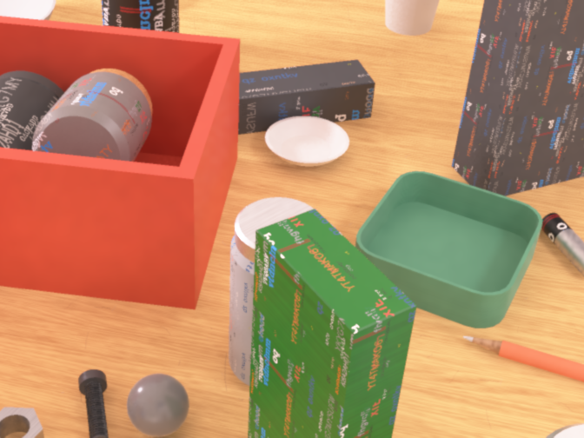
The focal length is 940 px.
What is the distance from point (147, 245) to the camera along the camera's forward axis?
0.659 meters

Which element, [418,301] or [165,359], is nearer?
[165,359]

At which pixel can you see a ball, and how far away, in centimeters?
(157, 405), 57.5 centimeters

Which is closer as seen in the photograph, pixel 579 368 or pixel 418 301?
pixel 579 368

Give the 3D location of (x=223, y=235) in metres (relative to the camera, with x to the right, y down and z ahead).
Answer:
(-0.056, 0.013, 0.762)

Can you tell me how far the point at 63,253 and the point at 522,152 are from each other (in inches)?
15.35

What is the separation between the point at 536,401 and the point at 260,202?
23.5cm

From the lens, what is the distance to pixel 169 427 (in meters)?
0.581

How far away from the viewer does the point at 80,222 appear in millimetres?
653

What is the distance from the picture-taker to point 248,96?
2.809ft

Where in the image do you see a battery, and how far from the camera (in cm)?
[572,246], 75.0 cm

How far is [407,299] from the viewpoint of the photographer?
448 mm

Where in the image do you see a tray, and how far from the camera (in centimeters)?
(451, 246), 76.2 centimeters

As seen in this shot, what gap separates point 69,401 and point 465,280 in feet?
1.025

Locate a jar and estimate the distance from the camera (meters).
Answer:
(97, 118), 0.680 meters

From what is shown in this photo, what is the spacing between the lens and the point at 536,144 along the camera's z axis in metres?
0.800

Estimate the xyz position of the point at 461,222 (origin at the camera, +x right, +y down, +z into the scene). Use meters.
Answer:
(0.142, 0.003, 0.788)

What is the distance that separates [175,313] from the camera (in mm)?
688

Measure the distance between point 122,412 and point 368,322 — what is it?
0.804 feet

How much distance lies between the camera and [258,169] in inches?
32.95
